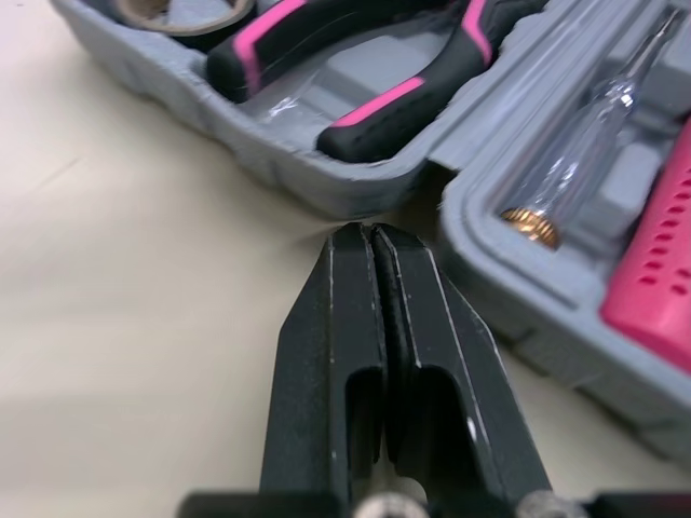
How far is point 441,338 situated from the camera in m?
0.060

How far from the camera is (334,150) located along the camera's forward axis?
0.089 metres

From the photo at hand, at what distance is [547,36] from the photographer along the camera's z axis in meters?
0.114

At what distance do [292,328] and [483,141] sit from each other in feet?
0.192

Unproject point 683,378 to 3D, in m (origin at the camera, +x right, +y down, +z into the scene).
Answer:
(0.054, 0.018, 0.066)

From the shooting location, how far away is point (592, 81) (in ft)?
0.365

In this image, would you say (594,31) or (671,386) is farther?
(594,31)

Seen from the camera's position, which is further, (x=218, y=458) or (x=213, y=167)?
(x=213, y=167)

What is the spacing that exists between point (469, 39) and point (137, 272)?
102 mm

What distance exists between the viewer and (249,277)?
0.095 metres

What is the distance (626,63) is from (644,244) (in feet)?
0.216

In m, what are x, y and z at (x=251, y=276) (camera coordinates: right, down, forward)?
(-0.021, 0.003, 0.095)

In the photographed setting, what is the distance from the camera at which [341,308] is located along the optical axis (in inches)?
2.48

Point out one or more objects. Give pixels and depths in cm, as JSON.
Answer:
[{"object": "hinge", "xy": [462, 142], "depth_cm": 9.0}]

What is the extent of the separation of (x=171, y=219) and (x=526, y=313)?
8.2cm

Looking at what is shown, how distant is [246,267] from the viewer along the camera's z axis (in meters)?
0.096

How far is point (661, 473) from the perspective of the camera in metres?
0.082

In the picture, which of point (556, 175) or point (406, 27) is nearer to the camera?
point (556, 175)
